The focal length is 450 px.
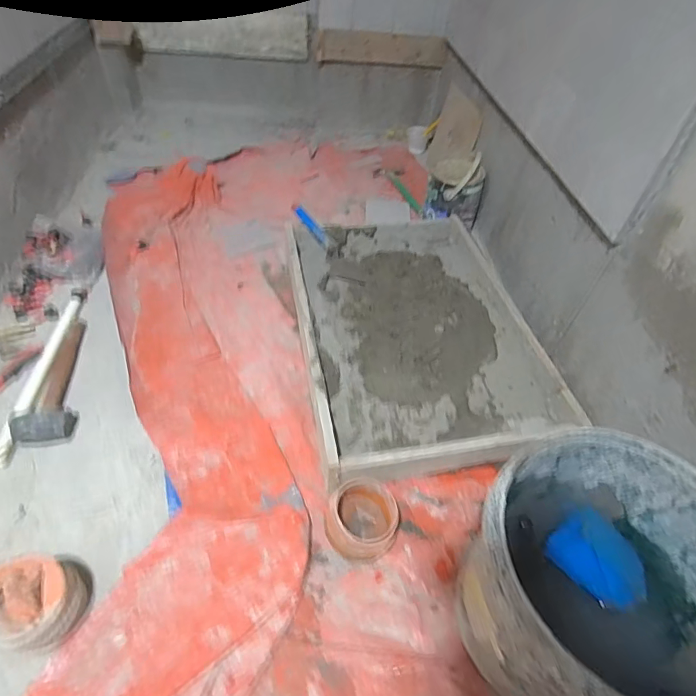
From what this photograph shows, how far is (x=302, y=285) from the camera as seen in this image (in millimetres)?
1100

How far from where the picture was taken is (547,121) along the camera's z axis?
991mm

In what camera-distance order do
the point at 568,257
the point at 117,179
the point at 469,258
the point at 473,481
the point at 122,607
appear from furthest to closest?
the point at 117,179
the point at 469,258
the point at 568,257
the point at 473,481
the point at 122,607

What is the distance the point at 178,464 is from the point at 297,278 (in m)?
0.504

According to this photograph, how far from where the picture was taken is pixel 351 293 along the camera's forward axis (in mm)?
1185

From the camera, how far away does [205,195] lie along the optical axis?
4.731 ft

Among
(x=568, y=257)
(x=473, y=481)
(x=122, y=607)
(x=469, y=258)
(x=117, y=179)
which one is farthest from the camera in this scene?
(x=117, y=179)

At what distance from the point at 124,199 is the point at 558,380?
1.288 meters

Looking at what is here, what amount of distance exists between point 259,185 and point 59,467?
3.464ft

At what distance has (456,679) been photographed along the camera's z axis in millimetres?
668

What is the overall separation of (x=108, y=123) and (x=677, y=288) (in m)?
1.851

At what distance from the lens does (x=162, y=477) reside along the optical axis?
850mm

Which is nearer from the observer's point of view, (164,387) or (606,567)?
(606,567)

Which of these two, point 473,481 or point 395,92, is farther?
point 395,92

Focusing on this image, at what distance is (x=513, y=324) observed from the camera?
1068 millimetres

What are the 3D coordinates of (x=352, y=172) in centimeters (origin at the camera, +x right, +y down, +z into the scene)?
(1.8, -63.1, 162.4)

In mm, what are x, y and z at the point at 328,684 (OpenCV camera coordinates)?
(-28, 489, 658)

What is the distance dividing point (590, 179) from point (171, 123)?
1.668m

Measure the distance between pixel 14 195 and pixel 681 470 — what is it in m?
1.488

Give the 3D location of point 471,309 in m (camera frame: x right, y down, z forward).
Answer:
(0.310, -0.097, 1.133)

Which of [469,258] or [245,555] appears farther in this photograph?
[469,258]

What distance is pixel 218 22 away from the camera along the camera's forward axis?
168.1 centimetres

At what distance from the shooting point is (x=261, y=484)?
85.2cm
